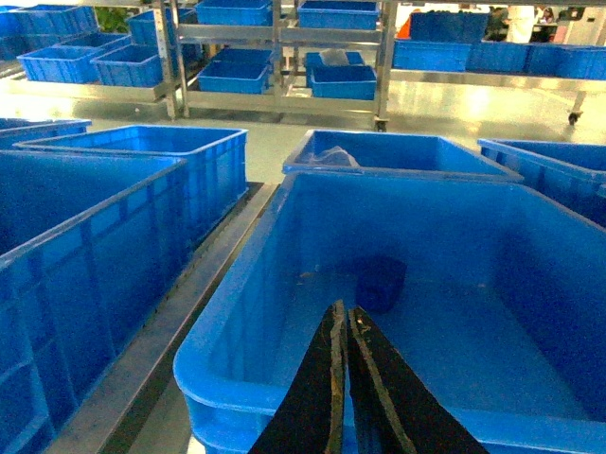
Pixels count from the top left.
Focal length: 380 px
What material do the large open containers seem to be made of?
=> They seem to be made of plastic.
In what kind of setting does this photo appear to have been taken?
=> A storage or warehouse area
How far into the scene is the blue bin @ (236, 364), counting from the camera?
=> About 24.8 centimeters
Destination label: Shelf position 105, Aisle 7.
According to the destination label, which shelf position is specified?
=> Shelf position 105
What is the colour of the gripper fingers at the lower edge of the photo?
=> Black
